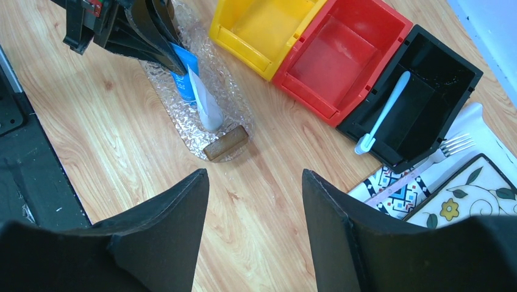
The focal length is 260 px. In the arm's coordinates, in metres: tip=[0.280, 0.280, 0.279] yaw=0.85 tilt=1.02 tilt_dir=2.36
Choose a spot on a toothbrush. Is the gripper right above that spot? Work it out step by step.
Toothbrush: at (365, 144)
Spot straight below the gripper: (237, 180)
Offset right in the image ≈ 0.179 m
Offset up in the image ≈ 0.049 m
Image right, in the arm's axes = (cos(yaw), sin(yaw)) = (cos(0.85), sin(0.85)) = (0.660, 0.751)
Image up, in the arm's axes = (-sin(yaw), cos(yaw)) = (-0.751, 0.660)
Move = offset right × image right + offset up × image up = 0.179 × (0.660, 0.751) + 0.049 × (-0.751, 0.660) = (0.081, 0.167) m
Target = tip + move = (0.280, 0.280) + (0.081, 0.167) = (0.361, 0.447) m
Distance to move = √(0.081² + 0.167²) = 0.186 m
Lined up (within 0.02 m)? 0.186 ≥ 0.02, so no
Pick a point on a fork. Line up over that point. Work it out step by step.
Fork: at (460, 143)
Spot straight below the gripper: (237, 180)
Offset right in the image ≈ 0.369 m
Offset up in the image ≈ 0.060 m
Image right, in the arm's axes = (cos(yaw), sin(yaw)) = (cos(0.85), sin(0.85)) = (0.660, 0.751)
Image up, in the arm's axes = (-sin(yaw), cos(yaw)) = (-0.751, 0.660)
Move = offset right × image right + offset up × image up = 0.369 × (0.660, 0.751) + 0.060 × (-0.751, 0.660) = (0.198, 0.317) m
Target = tip + move = (0.280, 0.280) + (0.198, 0.317) = (0.478, 0.597) m
Distance to move = √(0.198² + 0.317²) = 0.374 m
Lined up before moving (within 0.02 m)? 0.374 ≥ 0.02, so no
